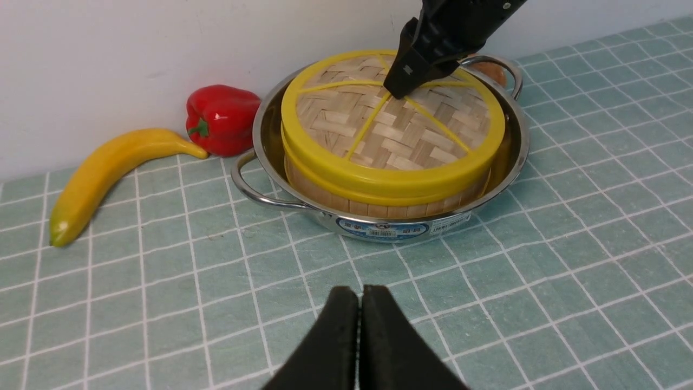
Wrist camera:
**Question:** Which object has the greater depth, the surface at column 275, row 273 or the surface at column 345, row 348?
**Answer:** surface at column 275, row 273

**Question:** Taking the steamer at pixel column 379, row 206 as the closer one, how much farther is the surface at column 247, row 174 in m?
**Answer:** 0.120

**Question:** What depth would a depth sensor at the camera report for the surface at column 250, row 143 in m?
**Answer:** 0.565

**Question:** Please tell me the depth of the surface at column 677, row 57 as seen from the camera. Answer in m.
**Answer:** 0.714

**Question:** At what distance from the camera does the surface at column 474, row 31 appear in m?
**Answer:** 0.386

